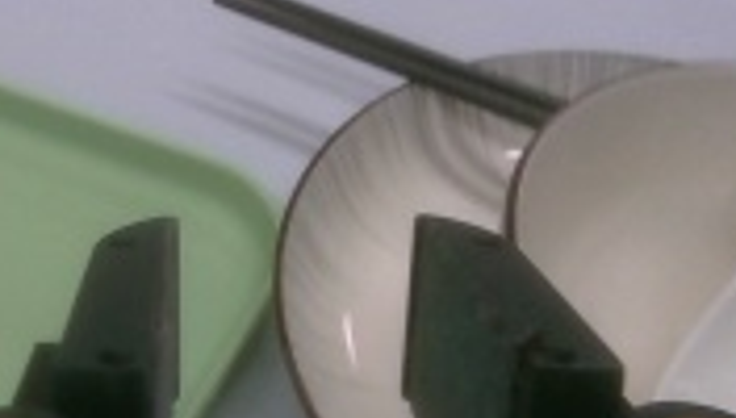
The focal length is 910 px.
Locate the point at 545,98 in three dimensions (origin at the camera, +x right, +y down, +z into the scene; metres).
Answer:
(0.047, -0.031, 0.264)

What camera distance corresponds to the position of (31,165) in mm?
251

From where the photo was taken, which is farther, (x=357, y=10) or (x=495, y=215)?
(x=357, y=10)

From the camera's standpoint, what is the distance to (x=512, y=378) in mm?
75

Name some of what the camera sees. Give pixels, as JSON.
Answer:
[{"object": "bowl wall", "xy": [600, 202]}]

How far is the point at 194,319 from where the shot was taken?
21.9 cm

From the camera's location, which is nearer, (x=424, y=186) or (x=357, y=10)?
(x=424, y=186)

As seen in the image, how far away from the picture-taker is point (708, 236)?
0.775ft

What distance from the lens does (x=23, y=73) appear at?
0.279 metres

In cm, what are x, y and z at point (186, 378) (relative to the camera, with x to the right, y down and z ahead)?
(-4.3, 4.0, 20.8)

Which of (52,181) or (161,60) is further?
(161,60)

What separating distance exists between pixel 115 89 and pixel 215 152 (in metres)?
0.043

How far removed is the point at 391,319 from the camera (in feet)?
0.717

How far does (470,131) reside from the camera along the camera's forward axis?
0.855 feet

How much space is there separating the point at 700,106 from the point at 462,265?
158 millimetres

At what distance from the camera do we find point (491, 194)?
255mm

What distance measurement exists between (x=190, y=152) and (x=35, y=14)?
0.094 meters

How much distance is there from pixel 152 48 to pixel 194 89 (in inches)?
1.01
